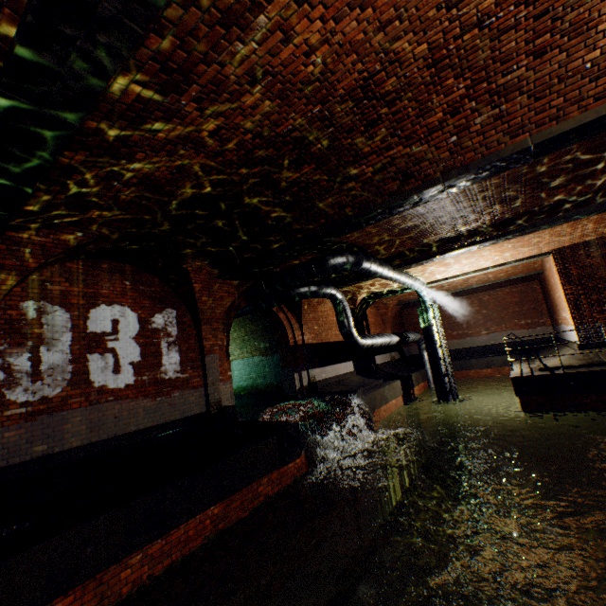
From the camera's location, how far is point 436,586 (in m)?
8.48

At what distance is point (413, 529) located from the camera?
10672 millimetres

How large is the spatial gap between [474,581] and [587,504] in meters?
4.37

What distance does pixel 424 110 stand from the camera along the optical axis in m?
4.07

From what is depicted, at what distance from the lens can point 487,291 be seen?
860 inches

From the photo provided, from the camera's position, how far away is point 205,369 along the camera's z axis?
8.66m

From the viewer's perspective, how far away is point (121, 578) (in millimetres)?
4355

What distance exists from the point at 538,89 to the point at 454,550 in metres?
12.4

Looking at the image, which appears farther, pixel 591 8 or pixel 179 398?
pixel 179 398

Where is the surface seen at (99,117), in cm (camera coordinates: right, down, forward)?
(-211, -192, 314)

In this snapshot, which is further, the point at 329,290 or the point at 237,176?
the point at 329,290

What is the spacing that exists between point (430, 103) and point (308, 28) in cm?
201

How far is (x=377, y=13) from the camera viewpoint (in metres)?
2.81

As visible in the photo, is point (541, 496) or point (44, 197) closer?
point (44, 197)

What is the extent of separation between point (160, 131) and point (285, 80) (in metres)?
1.58

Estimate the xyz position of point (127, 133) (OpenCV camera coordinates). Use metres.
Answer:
(-2.03, -1.95, 3.49)

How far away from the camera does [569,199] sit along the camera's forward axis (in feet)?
24.8

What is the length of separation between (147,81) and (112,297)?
569cm

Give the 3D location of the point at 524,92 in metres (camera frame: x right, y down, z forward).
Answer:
(2.84, -2.71, 3.89)

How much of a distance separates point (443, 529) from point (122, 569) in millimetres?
10874

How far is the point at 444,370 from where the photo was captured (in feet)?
46.2

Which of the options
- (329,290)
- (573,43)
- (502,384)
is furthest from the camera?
(502,384)

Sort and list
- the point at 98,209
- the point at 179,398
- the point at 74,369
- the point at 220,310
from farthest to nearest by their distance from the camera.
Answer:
the point at 220,310, the point at 179,398, the point at 74,369, the point at 98,209
